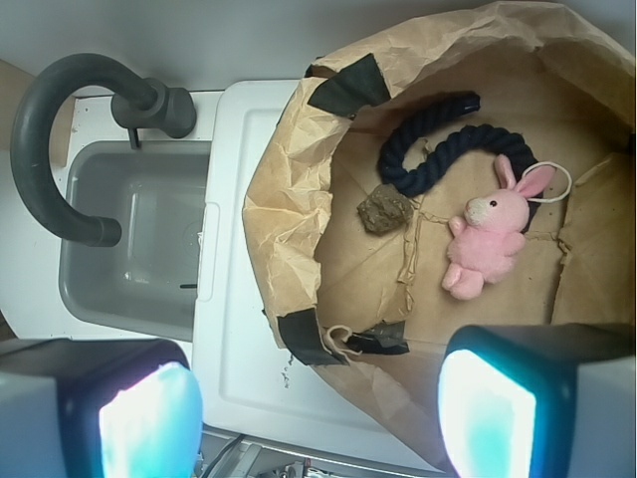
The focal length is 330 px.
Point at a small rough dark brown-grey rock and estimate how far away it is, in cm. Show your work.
Pixel: (384, 209)
Edges: (361, 220), (408, 198)
Span in pixels = sqrt((408 - 361)^2 + (220 - 198)^2) = 52 px
Physical span ≈ 3.6 cm
Depth = focal length * physical span / span in pixels = 330 * 3.6 / 52 = 22.8 cm
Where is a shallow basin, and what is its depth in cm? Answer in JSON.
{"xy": [149, 239], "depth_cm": 37.2}
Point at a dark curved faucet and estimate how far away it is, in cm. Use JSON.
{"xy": [44, 130], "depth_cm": 18.0}
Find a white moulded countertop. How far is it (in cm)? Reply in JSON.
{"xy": [234, 349], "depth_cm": 27.0}
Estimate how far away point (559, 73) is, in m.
0.177
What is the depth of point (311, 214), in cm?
16.0
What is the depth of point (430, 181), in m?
0.230
